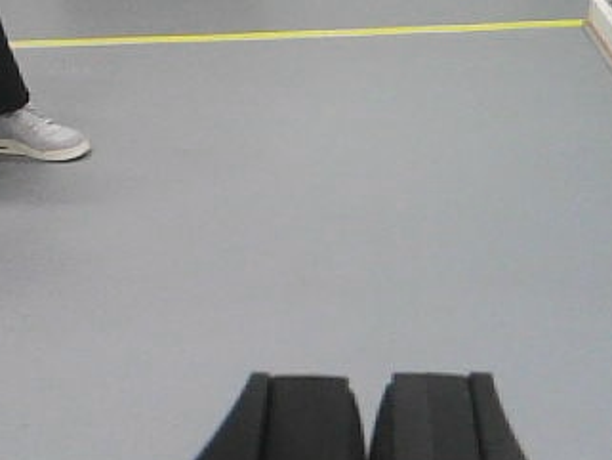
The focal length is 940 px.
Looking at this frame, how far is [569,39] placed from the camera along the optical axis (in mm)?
2572

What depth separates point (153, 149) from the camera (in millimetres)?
2174

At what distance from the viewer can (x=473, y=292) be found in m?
1.62

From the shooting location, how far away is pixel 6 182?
2.09m

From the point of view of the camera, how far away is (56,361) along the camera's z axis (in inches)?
61.26

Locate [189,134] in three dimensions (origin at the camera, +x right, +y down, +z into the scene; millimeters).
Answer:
(-272, -224, 2230)

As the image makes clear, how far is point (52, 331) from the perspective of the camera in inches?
63.91

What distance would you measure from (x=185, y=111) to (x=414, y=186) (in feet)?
2.22

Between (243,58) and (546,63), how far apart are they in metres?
0.82

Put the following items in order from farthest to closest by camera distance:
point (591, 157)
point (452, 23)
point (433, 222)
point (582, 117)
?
point (452, 23) > point (582, 117) > point (591, 157) > point (433, 222)

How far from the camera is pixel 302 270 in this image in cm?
172.0

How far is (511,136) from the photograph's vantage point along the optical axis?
210.7 cm

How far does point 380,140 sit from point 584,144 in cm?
45.5

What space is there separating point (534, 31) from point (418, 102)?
1.851 feet

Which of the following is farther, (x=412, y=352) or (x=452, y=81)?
(x=452, y=81)

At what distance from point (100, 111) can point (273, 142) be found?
491 millimetres

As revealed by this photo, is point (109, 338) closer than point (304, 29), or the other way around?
point (109, 338)

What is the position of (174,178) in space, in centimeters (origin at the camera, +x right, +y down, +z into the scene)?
(-28.2, -11.1, 204.9)

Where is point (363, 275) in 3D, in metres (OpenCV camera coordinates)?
(0.102, 0.082, 1.694)

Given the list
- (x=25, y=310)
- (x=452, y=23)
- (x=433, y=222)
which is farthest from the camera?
(x=452, y=23)

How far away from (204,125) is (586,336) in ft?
3.66

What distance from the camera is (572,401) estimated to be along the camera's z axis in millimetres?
1379

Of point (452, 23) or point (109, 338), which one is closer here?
point (109, 338)
